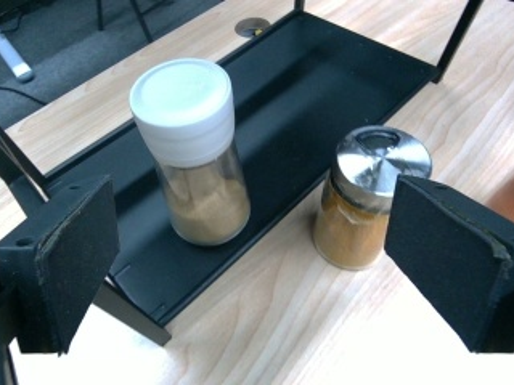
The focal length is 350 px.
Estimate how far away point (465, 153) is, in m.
0.331
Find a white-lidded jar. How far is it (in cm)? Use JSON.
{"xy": [195, 151], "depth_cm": 20.3}
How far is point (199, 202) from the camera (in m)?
0.244
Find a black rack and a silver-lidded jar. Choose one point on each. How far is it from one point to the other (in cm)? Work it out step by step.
Black rack: pixel (333, 72), depth ≈ 40.5 cm
Silver-lidded jar: pixel (367, 196), depth ≈ 20.7 cm
Offset in the image plane ≈ 14.8 cm
Depth offset = 40.5 - 20.7 = 19.8 cm
Distance = √(offset in the image plane² + depth offset²) = √(14.8² + 19.8²) = 24.7 cm
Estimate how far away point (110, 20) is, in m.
2.429
